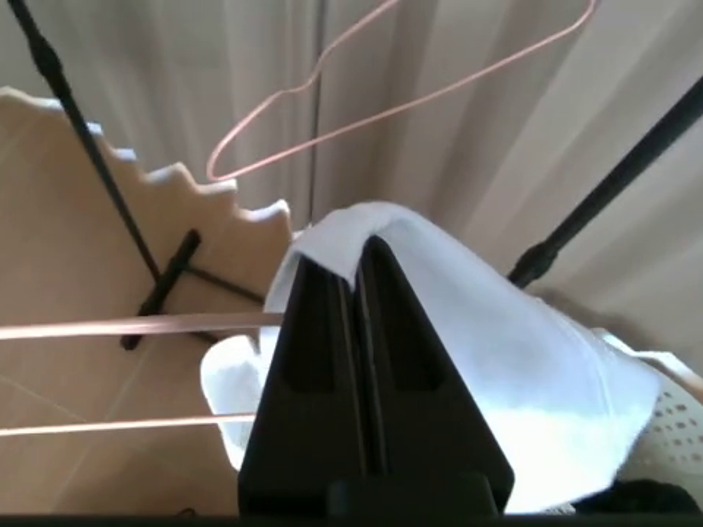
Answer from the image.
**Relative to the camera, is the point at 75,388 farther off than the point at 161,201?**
Nope

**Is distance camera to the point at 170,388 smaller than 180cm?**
Yep

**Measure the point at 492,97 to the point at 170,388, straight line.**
94.6cm

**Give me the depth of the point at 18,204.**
123.1cm

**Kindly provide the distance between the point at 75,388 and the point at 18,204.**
56.3cm

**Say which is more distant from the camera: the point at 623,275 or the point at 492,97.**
The point at 623,275

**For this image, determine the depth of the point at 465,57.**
80.6cm

